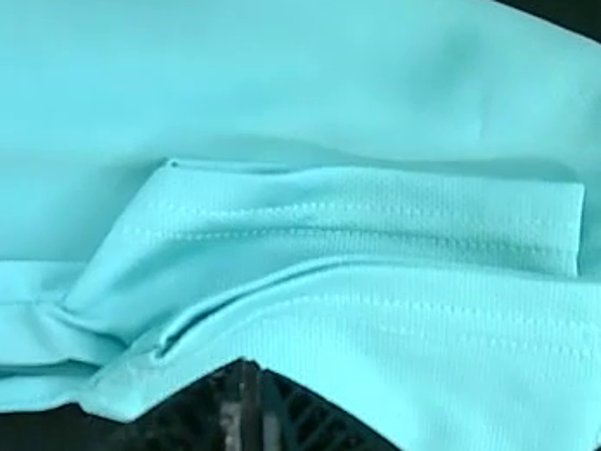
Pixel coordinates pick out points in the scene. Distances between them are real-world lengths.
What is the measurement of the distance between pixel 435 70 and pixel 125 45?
7.5 cm

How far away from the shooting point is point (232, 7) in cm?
19.3

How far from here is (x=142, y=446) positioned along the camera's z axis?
10.5cm

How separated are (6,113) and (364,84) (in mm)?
88

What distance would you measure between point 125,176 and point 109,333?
3.9 cm

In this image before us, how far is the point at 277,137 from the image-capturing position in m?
0.19

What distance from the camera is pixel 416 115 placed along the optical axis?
0.19m

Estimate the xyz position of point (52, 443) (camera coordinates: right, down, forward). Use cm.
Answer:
(-7.2, 6.4, 22.7)

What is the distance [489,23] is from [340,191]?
54 mm

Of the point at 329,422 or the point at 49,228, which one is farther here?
the point at 49,228

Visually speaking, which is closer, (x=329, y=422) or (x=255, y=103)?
(x=329, y=422)

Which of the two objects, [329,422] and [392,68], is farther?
[392,68]

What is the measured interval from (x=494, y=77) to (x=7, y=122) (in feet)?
0.39

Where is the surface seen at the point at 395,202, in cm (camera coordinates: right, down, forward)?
(2.3, -0.6, 18.8)

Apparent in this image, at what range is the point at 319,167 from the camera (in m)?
0.19

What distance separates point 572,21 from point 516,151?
3.5 centimetres

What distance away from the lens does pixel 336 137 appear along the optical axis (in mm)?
192

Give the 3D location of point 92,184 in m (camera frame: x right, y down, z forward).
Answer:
(-0.052, -0.010, 0.196)

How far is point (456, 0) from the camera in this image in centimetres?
19.1

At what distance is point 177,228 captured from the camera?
189mm

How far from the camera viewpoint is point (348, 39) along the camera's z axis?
194mm
